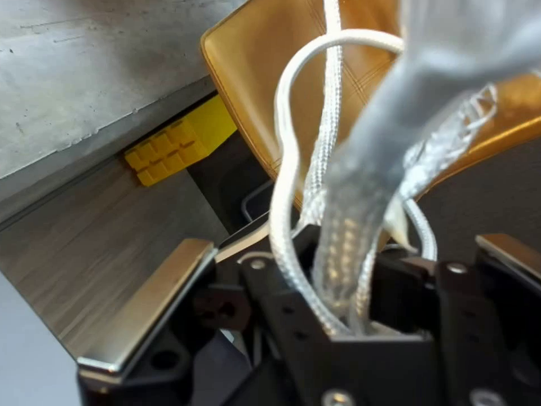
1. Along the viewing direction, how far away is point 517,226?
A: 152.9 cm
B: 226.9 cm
A
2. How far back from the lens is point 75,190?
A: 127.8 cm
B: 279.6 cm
A
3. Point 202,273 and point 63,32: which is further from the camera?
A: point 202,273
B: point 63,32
B
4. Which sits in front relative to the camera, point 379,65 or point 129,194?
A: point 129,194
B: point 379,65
B
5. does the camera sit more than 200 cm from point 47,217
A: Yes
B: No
B
